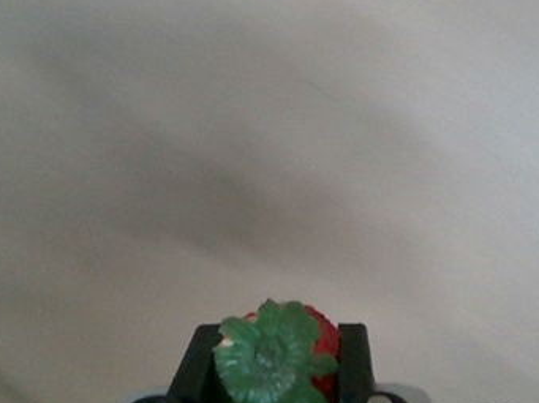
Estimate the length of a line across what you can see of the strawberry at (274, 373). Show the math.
Actual size ≈ 2.6 cm
Edge pixels: (216, 372), (335, 375)
Apparent size = √((335 - 216)² + (375 - 372)²) = 119 px
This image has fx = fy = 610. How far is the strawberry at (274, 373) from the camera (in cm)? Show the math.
Distance = focal length · actual size / apparent size = 610 · 2.6 / 119 = 13.3 cm
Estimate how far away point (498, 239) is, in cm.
22.9
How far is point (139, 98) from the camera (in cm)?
23.5
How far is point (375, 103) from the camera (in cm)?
22.8
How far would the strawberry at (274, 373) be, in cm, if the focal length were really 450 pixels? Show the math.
Distance = focal length · actual size / apparent size = 450 · 2.6 / 119 = 9.8 cm
